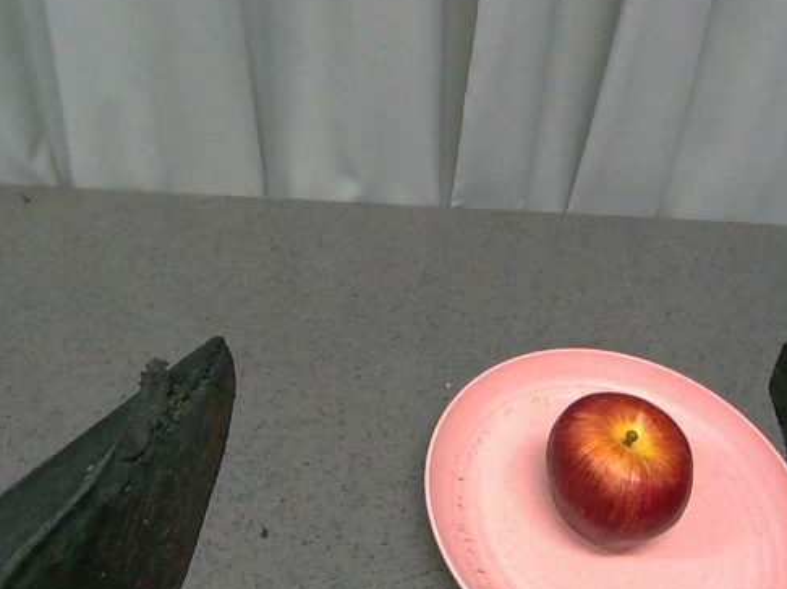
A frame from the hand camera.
<question>Is the apple farther left than the robot hand?</question>
<answer>no</answer>
<question>From the gripper's fingertips, is the plate at pixel column 735, row 559 at most 10 centimetres away in a straight line?</question>
<answer>no</answer>
<question>quick one: in the image, would the plate at pixel column 735, row 559 go down or up to get to the apple?</question>
<answer>up</answer>
<question>fingertips past the apple after moving the gripper 21 centimetres forward?</question>
<answer>yes</answer>
